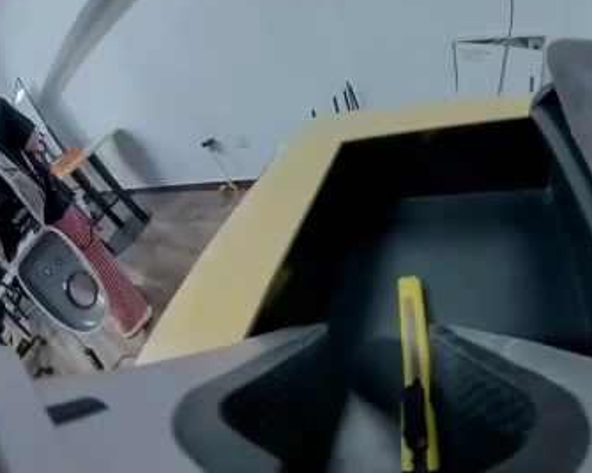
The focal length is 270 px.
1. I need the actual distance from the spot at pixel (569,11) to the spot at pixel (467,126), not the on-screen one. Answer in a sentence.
The spot at pixel (467,126) lies at a distance from the spot at pixel (569,11) of about 77.4 cm.
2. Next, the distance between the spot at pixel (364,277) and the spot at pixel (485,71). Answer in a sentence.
The Euclidean distance from the spot at pixel (364,277) to the spot at pixel (485,71) measures 79.6 cm.
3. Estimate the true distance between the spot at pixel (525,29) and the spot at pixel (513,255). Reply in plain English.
Straight-line distance, the spot at pixel (525,29) to the spot at pixel (513,255): 81.1 cm.
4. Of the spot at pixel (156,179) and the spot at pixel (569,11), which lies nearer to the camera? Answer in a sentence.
Out of the spot at pixel (156,179) and the spot at pixel (569,11), closest to the camera is the spot at pixel (569,11).
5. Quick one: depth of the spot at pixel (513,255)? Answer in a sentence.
The spot at pixel (513,255) is at a depth of 11.5 cm.
